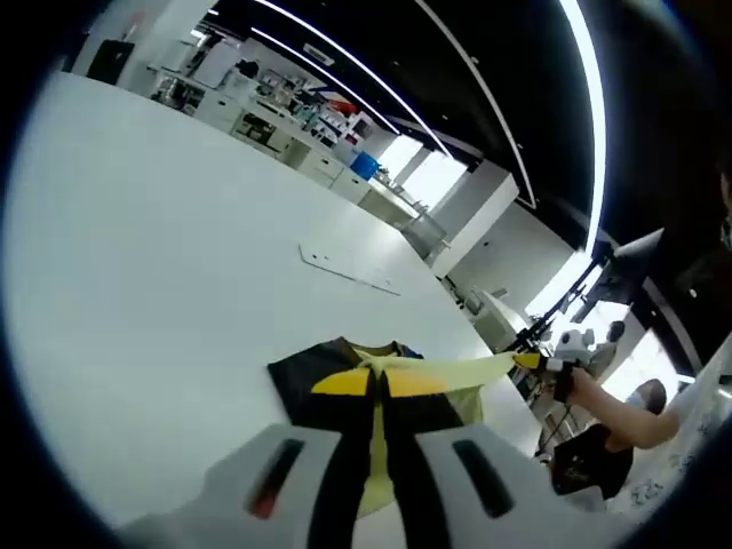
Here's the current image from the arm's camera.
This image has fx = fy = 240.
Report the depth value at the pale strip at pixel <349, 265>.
0.55 metres
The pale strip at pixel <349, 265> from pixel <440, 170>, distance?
5.98 metres
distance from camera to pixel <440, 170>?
5.69 metres
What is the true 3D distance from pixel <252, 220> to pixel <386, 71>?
4.94 metres
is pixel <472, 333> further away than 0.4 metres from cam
yep
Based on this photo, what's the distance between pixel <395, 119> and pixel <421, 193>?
2.41 metres
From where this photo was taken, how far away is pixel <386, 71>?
3.56 metres
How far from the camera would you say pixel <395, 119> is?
5.87 metres
